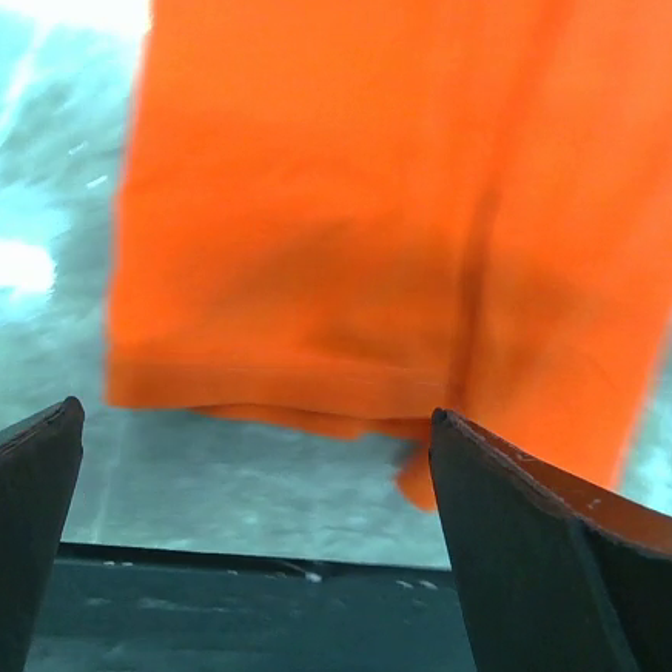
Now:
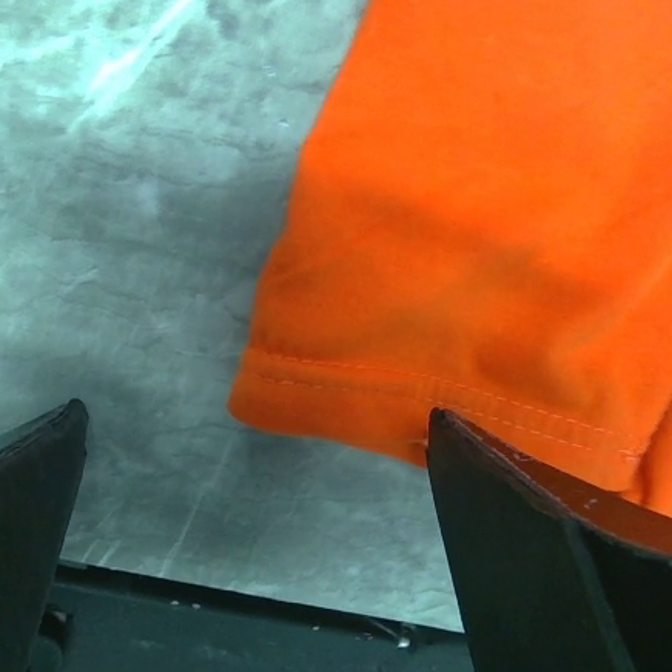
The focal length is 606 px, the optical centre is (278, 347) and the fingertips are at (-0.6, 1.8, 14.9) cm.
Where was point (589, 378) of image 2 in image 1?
[384, 333]
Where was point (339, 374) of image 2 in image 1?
[188, 361]
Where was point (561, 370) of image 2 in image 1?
[360, 331]
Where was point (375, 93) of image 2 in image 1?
[160, 149]
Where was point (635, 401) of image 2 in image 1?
[426, 344]
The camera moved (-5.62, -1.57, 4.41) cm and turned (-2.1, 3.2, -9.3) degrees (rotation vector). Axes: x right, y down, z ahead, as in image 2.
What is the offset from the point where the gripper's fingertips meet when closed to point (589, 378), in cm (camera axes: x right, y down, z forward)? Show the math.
Same point in image 1: (384, 333)
Lens distortion: small
With the camera's turn undone = (384, 333) rotated by (2.1, -3.2, 9.3) degrees = (352, 326)
Disparity in x = 352 − 589 = -237 px
Pixels from centre = 352 − 278 = 74 px
Depth = (focal length × move right − pixels from centre × move ahead) / disparity = (606 × (-5.62) − 74 × 4.41) / (-237) = (-3405.72 − 326.34) / (-237) = -3732.06 / (-237) = 15.7 cm
Right of the camera = (x − centre x) × depth / focal length = (589 − 278) × 15.7 / 606 = 8.1 cm
Down from the camera = (y − centre y) × depth / focal length = (378 − 347) × 15.7 / 606 = 0.8 cm
From the fingertips = (right, down, depth) − fingertips = (8.1, 0.8, 15.7) − (-0.6, 1.8, 14.9) = (8.7, -1.0, 0.8) cm
Between the fingers? no
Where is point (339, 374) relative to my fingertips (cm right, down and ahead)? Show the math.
Same point in image 1: (188, 361)
Lens distortion: small
With the camera's turn undone = (188, 361) rotated by (2.1, -3.2, 9.3) degrees = (154, 321)
Disparity in x = 154 − 339 = -185 px
Pixels from centre = 154 − 278 = -124 px
Depth = (focal length × move right − pixels from centre × move ahead) / disparity = (606 × (-5.62) − (-124) × 4.41) / (-185) = (-3405.72 − (-546.84)) / (-185) = -2858.88 / (-185) = 15.5 cm
Right of the camera = (x − centre x) × depth / focal length = (339 − 278) × 15.5 / 606 = 1.6 cm
Down from the camera = (y − centre y) × depth / focal length = (374 − 347) × 15.5 / 606 = 0.7 cm
From the fingertips = (right, down, depth) − fingertips = (1.6, 0.7, 15.5) − (-0.6, 1.8, 14.9) = (2.2, -1.1, 0.6) cm
Between the fingers? maybe
